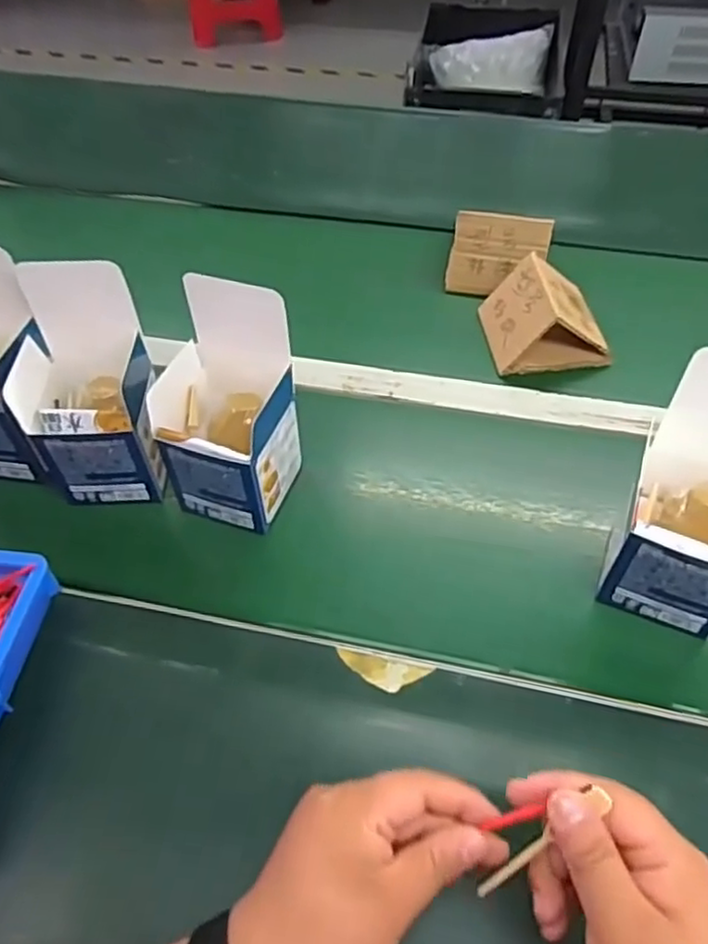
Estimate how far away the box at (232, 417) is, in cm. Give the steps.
Edge pixels: (224, 278), (224, 524)
Real span ≈ 19.2 cm
Span in pixels = 524 - 278 = 246 px
Focal length ≈ 670 px
Distance = focal length · real span / span in pixels = 670 · 19.2 / 246 = 52.3 cm
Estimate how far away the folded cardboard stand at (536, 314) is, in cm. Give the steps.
Edge pixels: (479, 320), (596, 321)
Real span ≈ 11.8 cm
Span in pixels = √((596 - 479)² + (321 - 320)²) = 117 px
Distance = focal length · real span / span in pixels = 670 · 11.8 / 117 = 67.6 cm
